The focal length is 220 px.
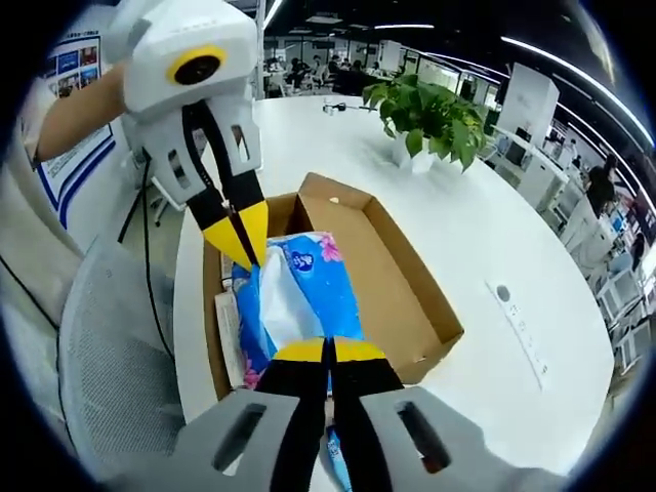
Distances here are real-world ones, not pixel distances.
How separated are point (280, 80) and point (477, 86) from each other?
16.089 feet

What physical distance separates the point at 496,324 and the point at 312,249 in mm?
373

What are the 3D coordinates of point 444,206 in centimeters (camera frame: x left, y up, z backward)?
(-30.0, 9.4, -50.2)

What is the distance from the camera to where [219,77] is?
8.2cm

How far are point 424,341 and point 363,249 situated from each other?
16.3 centimetres

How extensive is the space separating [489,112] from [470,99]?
67.0 centimetres

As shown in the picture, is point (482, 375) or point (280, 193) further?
point (280, 193)

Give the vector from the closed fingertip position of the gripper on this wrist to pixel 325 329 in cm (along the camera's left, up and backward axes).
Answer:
(1.4, 0.1, 0.0)

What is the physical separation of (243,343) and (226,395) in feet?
0.32

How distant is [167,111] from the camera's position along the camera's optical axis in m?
0.08

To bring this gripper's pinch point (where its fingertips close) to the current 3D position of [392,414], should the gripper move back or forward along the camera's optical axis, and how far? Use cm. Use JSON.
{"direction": "back", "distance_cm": 8.3}

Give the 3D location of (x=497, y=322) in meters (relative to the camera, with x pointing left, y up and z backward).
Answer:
(-0.313, -0.149, -0.291)

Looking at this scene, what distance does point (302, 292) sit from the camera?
0.14 m

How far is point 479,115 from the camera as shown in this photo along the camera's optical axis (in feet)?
1.30

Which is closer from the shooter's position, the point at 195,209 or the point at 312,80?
the point at 195,209

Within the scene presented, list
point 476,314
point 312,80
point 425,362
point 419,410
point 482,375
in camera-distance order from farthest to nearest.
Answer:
point 312,80 → point 476,314 → point 482,375 → point 425,362 → point 419,410

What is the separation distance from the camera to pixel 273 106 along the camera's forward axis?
1.11 m

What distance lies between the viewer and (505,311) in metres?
0.30

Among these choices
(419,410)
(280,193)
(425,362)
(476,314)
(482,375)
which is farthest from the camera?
(280,193)

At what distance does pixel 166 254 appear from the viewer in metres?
1.22

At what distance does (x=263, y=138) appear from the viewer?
71.7cm

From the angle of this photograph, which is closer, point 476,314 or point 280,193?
point 476,314

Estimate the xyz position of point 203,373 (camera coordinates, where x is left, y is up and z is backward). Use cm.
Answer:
(17.4, -18.1, -22.0)

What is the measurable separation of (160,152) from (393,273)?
0.32 metres

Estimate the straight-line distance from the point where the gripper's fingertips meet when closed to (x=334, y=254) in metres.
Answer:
0.06

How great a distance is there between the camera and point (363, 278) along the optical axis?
270mm

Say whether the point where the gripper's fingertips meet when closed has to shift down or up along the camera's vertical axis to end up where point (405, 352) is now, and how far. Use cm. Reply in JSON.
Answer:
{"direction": "down", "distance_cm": 6.9}
